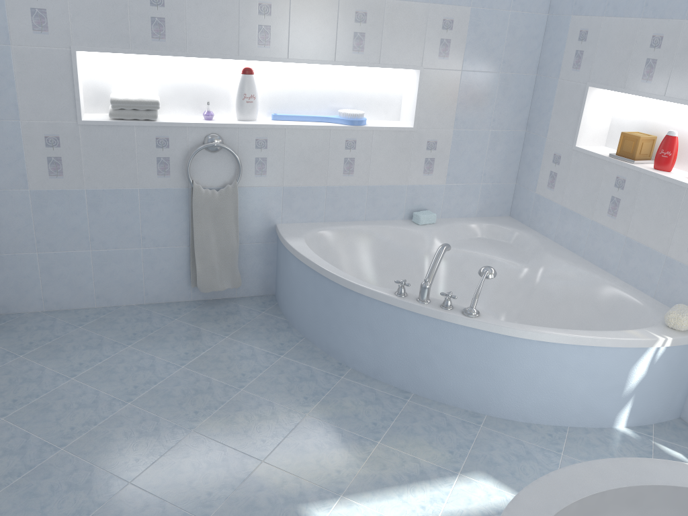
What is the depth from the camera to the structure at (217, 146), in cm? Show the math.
Edge pixels: (186, 166), (242, 166)
Actual size parallel to the image plane ~ 29.0 cm
Apparent size = 242 - 186 = 56 px
Focal length ~ 600 px
Depth = focal length * actual size / apparent size = 600 * 29.0 / 56 = 310.7 cm
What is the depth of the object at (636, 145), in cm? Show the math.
Edge pixels: (617, 146), (654, 146)
Actual size parallel to the image plane ~ 18.5 cm
Apparent size = 654 - 617 = 37 px
Depth = focal length * actual size / apparent size = 600 * 18.5 / 37 = 300.0 cm
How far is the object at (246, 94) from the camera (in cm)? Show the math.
Edge pixels: (247, 67), (246, 121)
Actual size parallel to the image plane ~ 28.7 cm
Apparent size = sqrt((247 - 246)**2 + (121 - 67)**2) = 54 px
Depth = focal length * actual size / apparent size = 600 * 28.7 / 54 = 318.9 cm
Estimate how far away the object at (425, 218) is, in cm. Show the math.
Edge pixels: (412, 219), (436, 216)
Actual size parallel to the image plane ~ 14.8 cm
Apparent size = sqrt((436 - 412)**2 + (219 - 216)**2) = 24 px
Depth = focal length * actual size / apparent size = 600 * 14.8 / 24 = 370.0 cm
